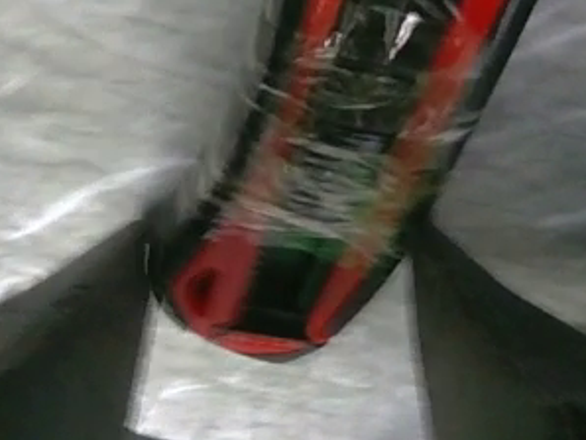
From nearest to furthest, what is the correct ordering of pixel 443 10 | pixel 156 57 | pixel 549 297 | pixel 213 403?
1. pixel 443 10
2. pixel 156 57
3. pixel 549 297
4. pixel 213 403

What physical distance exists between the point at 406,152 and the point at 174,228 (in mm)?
42

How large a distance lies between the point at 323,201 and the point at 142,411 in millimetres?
124

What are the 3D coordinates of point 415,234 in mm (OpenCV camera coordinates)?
(20, 2, 127)

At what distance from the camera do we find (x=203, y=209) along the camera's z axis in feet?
0.400

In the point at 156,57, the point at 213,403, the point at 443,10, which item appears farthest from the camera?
the point at 213,403

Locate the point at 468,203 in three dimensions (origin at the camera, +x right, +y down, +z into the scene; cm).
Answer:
(3.2, -0.3, 14.2)

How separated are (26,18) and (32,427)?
60 millimetres

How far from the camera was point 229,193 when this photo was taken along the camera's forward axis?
0.389 feet

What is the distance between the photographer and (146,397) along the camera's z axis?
213 mm

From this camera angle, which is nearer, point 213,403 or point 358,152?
point 358,152

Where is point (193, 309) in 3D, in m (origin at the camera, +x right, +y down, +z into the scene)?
(-0.017, 0.015, 0.137)

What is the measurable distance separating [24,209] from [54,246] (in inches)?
0.48

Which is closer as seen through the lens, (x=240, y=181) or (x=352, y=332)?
(x=240, y=181)

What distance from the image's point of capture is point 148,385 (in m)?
0.208

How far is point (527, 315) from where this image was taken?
99 mm

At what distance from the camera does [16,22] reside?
0.114 meters

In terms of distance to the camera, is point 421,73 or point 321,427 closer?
point 421,73

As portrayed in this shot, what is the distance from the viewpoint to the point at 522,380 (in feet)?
0.254

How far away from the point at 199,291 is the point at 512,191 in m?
0.058

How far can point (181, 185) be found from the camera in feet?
0.451

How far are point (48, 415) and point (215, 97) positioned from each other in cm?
5.5

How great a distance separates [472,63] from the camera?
0.335 ft
